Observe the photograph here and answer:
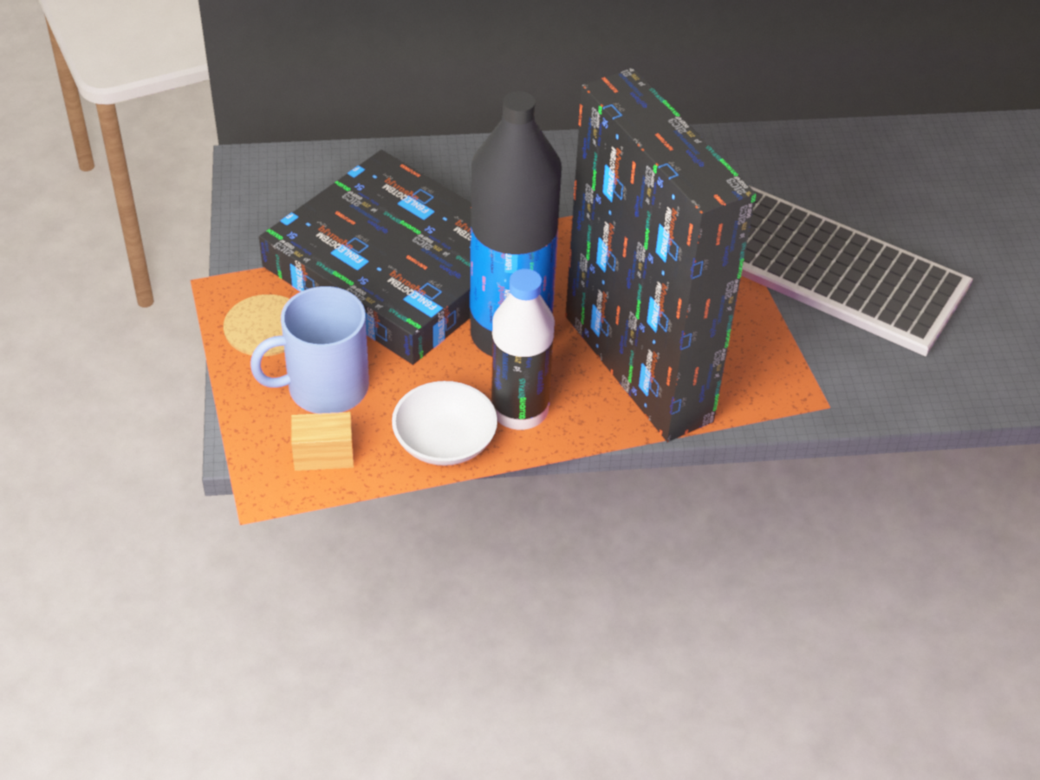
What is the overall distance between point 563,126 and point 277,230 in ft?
1.772

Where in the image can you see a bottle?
(512, 213)

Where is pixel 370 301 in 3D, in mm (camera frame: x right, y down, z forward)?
(-157, -94, 1703)

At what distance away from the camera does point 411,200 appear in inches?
71.22

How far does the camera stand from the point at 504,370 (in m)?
1.595

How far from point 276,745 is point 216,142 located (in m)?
1.282

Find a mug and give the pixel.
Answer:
[319, 366]

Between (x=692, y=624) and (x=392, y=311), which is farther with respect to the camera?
(x=692, y=624)

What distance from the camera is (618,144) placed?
1505mm

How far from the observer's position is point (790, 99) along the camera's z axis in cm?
217.1

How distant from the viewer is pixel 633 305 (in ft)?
5.247

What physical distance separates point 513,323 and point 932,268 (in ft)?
1.760

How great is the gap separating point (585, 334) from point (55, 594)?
1.033 metres

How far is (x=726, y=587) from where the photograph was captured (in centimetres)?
239.3

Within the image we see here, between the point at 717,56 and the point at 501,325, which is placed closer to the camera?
the point at 501,325

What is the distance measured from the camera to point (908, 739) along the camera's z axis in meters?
2.233

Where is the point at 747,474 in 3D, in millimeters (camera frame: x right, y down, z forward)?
(357, 133, 2537)

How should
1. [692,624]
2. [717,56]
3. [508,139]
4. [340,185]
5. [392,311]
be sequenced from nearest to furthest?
1. [508,139]
2. [392,311]
3. [340,185]
4. [717,56]
5. [692,624]

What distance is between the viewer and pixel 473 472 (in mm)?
1614
